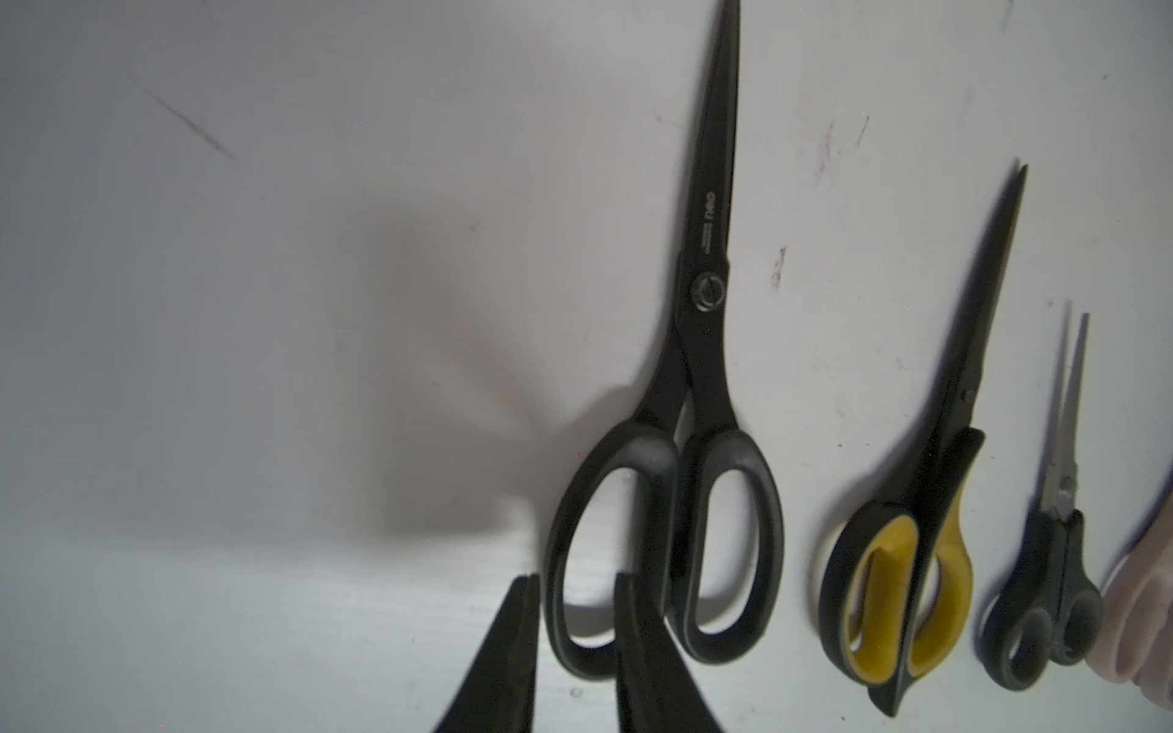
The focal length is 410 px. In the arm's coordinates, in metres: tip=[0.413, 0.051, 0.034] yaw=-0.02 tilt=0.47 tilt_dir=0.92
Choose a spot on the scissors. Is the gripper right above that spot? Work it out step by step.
Scissors: at (678, 474)
Going straight down, the gripper lands at: (564, 557)
Offset right in the picture ≈ 0.033 m
Offset up in the picture ≈ 0.019 m
Picture right, in the arm's axes = (cos(yaw), sin(yaw)) = (cos(-0.02), sin(-0.02)) = (1.000, -0.020)
Picture up, in the arm's axes = (-sin(yaw), cos(yaw)) = (0.020, 1.000)
Move = offset right × picture right + offset up × picture up = 0.033 × (1.000, -0.020) + 0.019 × (0.020, 1.000) = (0.033, 0.018) m
New position = tip + move = (0.413, 0.051) + (0.033, 0.018) = (0.446, 0.069) m
Distance to move = √(0.033² + 0.018²) = 0.038 m
Lined up (within 0.02 m)? 0.038 ≥ 0.02, so no
